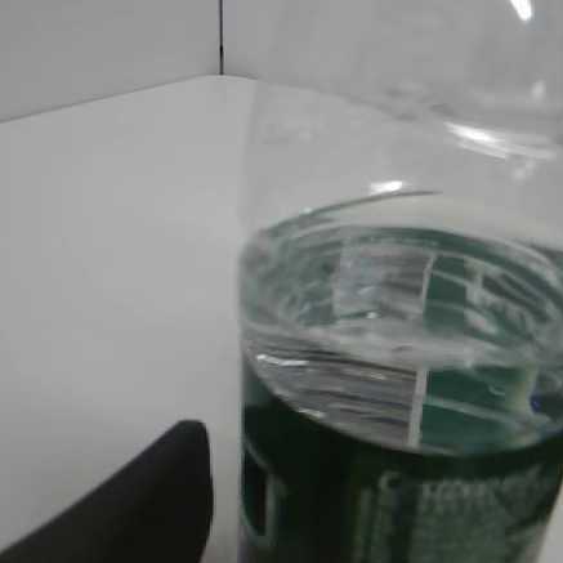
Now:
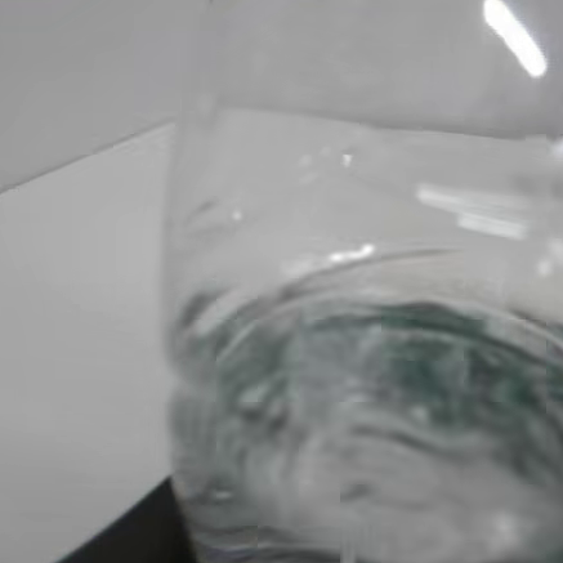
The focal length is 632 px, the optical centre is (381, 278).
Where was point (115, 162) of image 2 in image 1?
[100, 111]
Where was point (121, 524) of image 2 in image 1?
on the gripper
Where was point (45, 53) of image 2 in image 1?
out of view
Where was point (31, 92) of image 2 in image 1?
[7, 17]
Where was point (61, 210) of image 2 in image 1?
[21, 150]
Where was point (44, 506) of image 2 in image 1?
out of view
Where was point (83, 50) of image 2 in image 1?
out of view
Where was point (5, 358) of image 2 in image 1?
out of view
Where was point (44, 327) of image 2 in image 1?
out of view
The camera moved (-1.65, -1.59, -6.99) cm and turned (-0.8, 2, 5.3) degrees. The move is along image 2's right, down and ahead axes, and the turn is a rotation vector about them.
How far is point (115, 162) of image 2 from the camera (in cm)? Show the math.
Match in image 1: (100, 111)
Lens distortion: small
Without the rotation = (100, 111) rotated by (0.8, -2, -5.3) degrees = (57, 127)
Parallax in x = 57 - 115 = -58 px
Pixels from centre = 57 - 381 = -324 px
Depth = (focal length · move right - pixels from centre · move ahead) / parallax = (632 · (-1.65) - (-324) · (-6.99)) / (-58) = (-1042.8 - 2264.76) / (-58) = -3307.56 / (-58) = 57.0 cm
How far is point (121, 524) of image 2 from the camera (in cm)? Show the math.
Match in image 1: it moves with the camera, so can't triangulate
Estimated depth ≈ 8.3 cm
